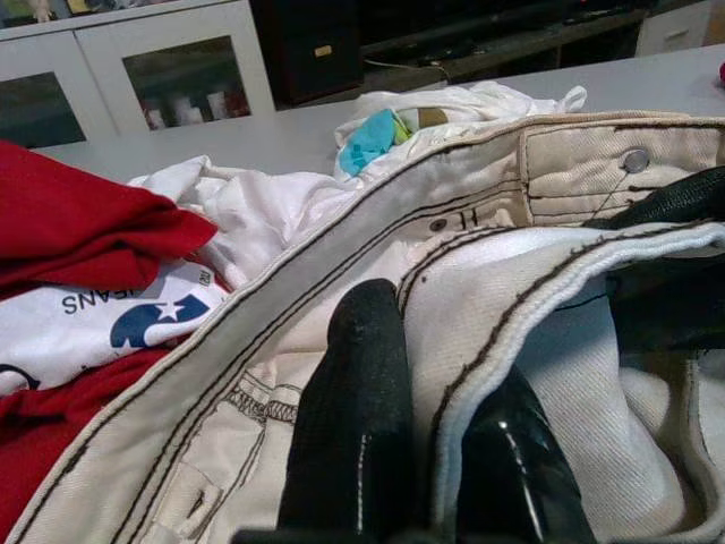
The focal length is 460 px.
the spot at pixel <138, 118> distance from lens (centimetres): 97
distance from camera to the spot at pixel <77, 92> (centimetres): 89
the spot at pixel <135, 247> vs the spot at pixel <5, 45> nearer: spot at pixel <135, 247>
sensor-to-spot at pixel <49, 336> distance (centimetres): 21
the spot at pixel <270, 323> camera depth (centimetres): 17
